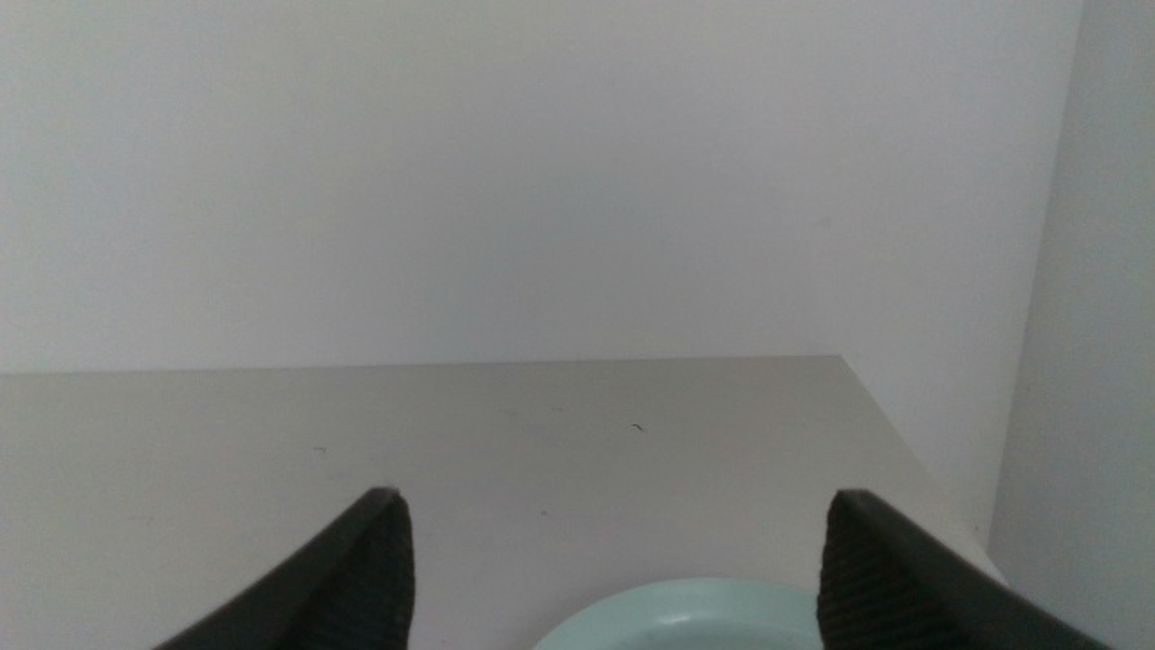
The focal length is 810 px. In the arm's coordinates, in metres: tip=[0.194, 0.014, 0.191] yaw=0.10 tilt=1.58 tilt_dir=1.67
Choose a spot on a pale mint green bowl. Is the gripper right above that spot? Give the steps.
Pale mint green bowl: at (699, 612)
Where the gripper would land: below the image
Gap right in the image: about 0.043 m
Gap up in the image: about 0.202 m
Image right, in the arm's axes = (cos(yaw), sin(yaw)) = (cos(0.10), sin(0.10)) = (0.995, 0.100)
Image up, in the arm's axes = (-sin(yaw), cos(yaw)) = (-0.100, 0.995)
Move = gap right * image right + gap up * image up = 0.043 * (0.995, 0.100) + 0.202 * (-0.100, 0.995) = (0.023, 0.205) m
Target = tip + move = (0.194, 0.014) + (0.023, 0.205) = (0.217, 0.219) m
Length of the move = sqrt(0.023^2 + 0.205^2) = 0.206 m
Lined up (within 0.02 m)? 0.206 >= 0.02, so no
